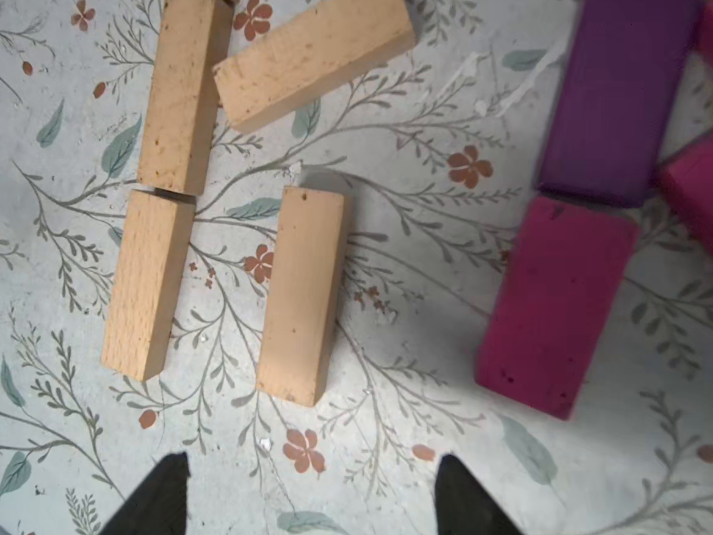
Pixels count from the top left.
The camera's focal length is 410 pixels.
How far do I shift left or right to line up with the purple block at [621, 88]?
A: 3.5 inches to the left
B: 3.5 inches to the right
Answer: B
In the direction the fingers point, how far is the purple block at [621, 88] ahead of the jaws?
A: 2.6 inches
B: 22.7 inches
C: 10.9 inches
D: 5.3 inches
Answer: A
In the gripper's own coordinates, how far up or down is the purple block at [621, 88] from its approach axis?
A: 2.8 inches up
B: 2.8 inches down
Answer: A
